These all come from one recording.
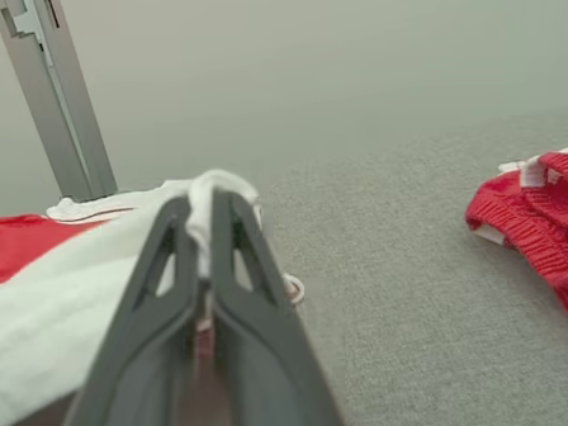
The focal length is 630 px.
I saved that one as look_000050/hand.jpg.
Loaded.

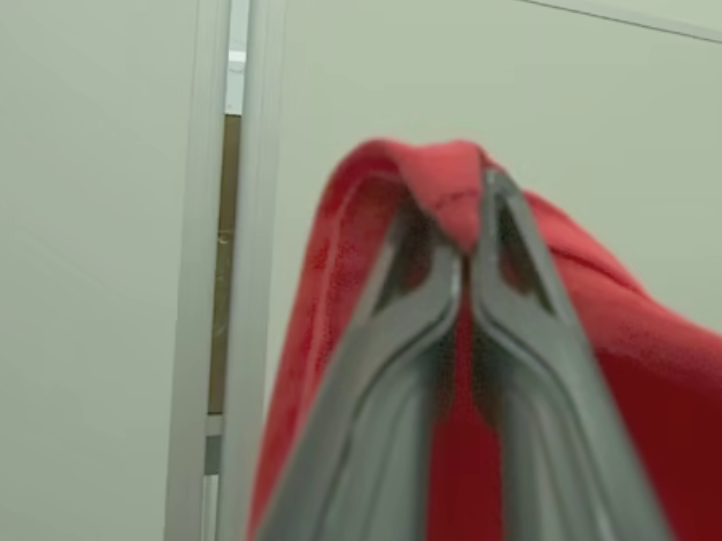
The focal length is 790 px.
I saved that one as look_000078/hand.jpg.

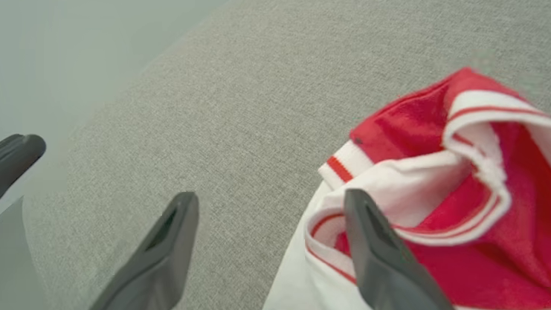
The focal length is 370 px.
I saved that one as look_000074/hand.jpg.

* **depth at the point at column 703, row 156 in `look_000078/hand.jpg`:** 102 cm.
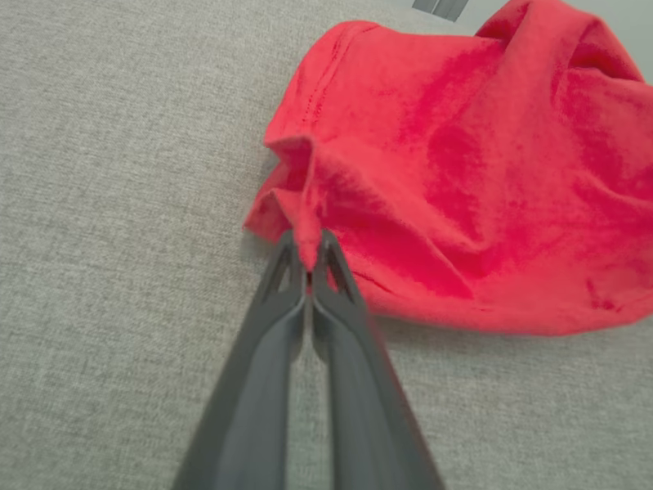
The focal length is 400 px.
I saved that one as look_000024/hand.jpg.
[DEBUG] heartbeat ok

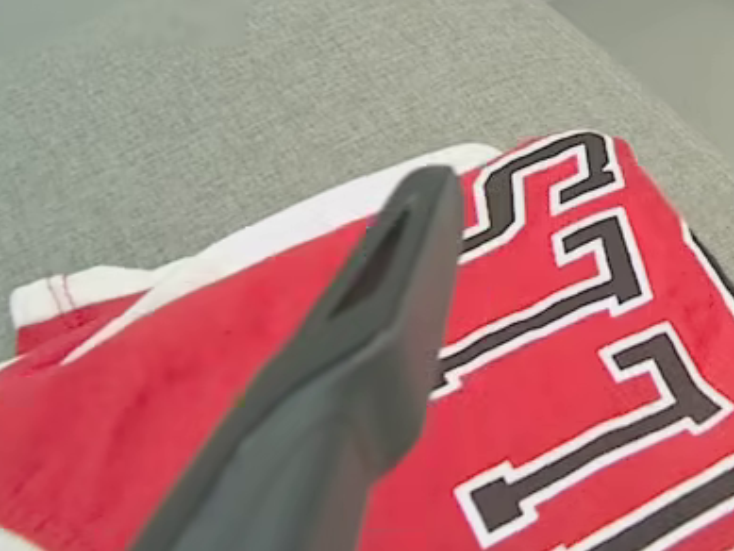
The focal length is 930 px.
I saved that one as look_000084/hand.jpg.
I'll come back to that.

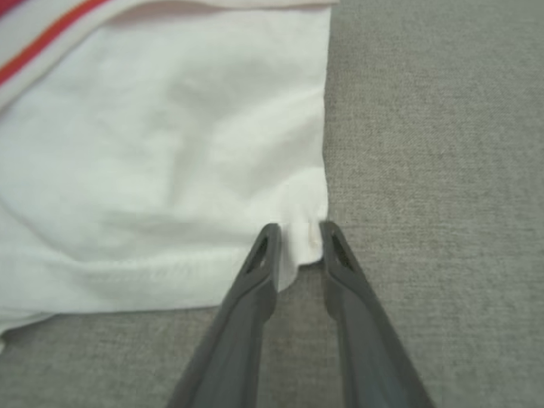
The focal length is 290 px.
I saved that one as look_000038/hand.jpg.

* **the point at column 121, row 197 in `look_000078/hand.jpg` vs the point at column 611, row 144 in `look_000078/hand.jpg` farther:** The point at column 611, row 144 in `look_000078/hand.jpg`.
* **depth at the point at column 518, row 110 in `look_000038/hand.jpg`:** 12 cm.
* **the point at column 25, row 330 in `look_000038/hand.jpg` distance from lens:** 10 cm.
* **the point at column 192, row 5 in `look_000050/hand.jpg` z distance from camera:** 70 cm.
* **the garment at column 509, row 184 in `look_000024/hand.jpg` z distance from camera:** 17 cm.
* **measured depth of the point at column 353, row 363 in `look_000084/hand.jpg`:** 9 cm.
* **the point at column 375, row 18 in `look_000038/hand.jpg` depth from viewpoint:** 17 cm.
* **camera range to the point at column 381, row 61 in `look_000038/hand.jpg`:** 15 cm.
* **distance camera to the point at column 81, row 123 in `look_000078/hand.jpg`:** 72 cm.
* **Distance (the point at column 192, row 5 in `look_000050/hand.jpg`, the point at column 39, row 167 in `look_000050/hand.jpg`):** 29 cm.
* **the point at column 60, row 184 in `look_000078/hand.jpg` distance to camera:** 71 cm.
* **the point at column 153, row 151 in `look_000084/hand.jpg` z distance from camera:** 33 cm.
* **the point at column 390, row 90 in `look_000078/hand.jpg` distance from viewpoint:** 85 cm.
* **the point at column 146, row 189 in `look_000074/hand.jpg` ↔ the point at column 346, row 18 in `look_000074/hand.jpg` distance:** 22 cm.
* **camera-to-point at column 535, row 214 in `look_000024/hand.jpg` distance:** 17 cm.
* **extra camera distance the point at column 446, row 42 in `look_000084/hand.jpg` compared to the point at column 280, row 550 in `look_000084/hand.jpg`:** 27 cm.
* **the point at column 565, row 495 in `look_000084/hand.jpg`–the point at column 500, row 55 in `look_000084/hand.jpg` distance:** 19 cm.
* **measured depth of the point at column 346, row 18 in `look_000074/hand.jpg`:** 33 cm.
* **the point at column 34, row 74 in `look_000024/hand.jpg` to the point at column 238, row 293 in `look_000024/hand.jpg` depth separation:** 2 cm.
